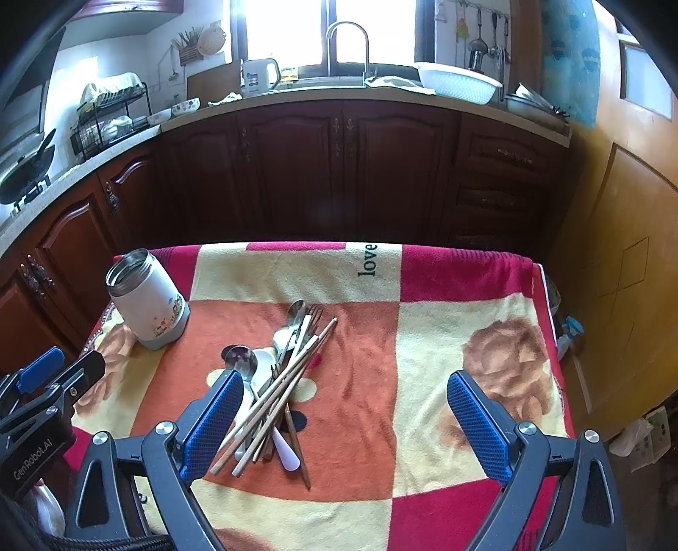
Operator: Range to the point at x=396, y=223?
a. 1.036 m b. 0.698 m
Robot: a
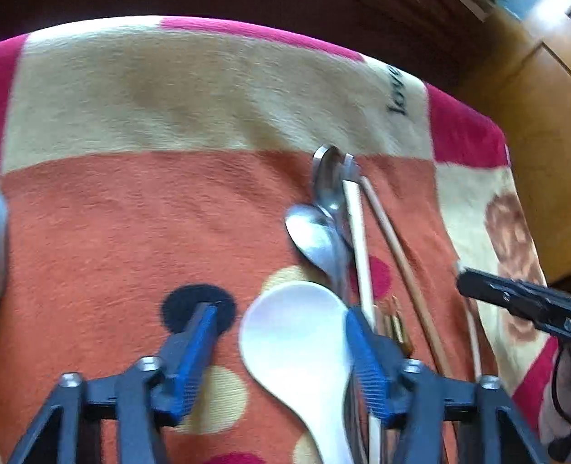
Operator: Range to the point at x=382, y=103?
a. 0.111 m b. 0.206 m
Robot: b
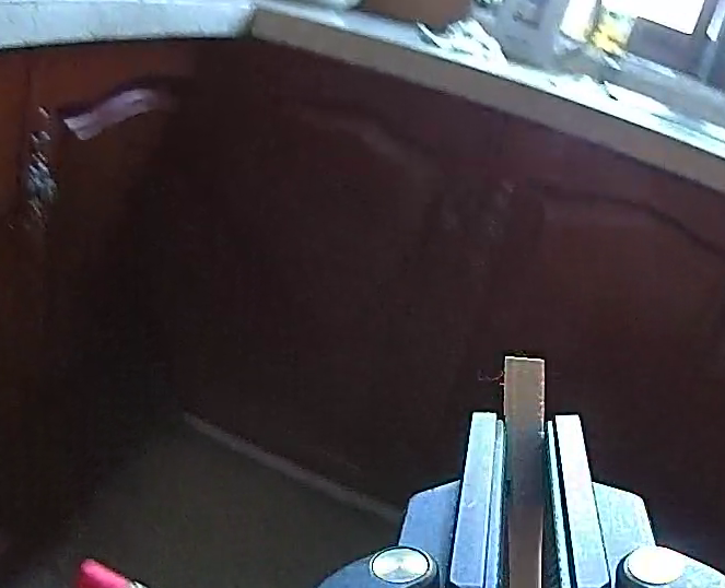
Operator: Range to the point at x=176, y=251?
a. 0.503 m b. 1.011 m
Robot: b
